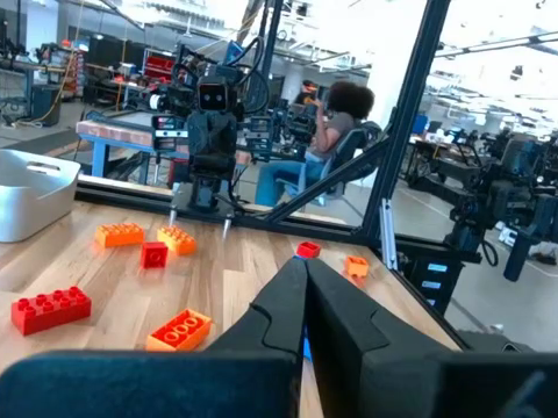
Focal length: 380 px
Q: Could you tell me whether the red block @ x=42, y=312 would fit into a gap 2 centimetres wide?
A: No
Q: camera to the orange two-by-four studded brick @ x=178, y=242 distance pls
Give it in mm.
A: 591
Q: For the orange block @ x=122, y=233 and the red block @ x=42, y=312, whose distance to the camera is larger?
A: orange block
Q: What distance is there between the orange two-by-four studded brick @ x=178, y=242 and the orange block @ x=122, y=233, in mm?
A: 84
